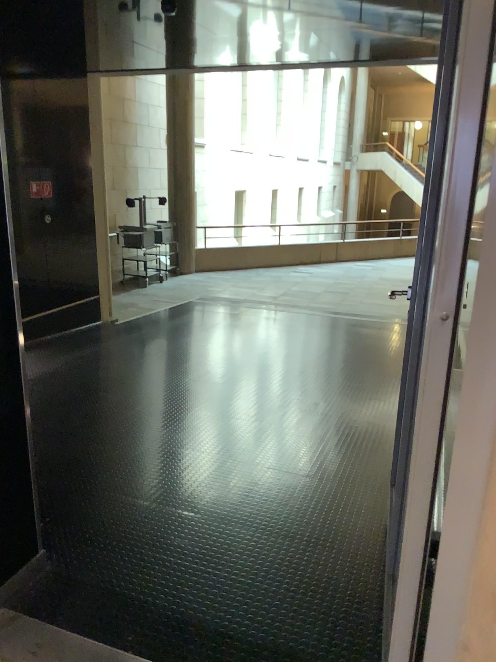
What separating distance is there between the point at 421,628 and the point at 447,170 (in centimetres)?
115

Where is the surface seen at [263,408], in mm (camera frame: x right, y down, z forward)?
(107, 586, 4051)

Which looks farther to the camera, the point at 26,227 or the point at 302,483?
the point at 302,483

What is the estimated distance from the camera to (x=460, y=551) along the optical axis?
3.78 ft

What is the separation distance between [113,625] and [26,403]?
0.85 meters

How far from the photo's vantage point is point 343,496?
287 cm

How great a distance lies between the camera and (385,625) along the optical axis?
1.48 m

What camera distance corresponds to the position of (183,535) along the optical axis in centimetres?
247

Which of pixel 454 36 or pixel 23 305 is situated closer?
pixel 454 36

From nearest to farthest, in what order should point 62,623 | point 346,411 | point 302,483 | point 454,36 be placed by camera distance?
point 454,36 < point 62,623 < point 302,483 < point 346,411

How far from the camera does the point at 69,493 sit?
2725 millimetres

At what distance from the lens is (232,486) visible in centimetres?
294

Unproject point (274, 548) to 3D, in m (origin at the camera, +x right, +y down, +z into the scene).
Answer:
(0.11, 0.96, 2.41)

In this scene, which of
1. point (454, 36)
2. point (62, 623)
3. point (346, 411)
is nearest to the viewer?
point (454, 36)

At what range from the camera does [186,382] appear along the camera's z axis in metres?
4.52

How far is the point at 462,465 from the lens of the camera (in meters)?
1.11

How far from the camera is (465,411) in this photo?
109cm

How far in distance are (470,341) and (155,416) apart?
9.98 feet

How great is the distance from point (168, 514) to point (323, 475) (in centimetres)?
93

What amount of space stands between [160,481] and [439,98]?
2246 mm

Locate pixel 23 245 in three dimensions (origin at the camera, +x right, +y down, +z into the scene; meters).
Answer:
(-0.79, -0.29, 1.93)

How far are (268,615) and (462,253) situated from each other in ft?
5.09
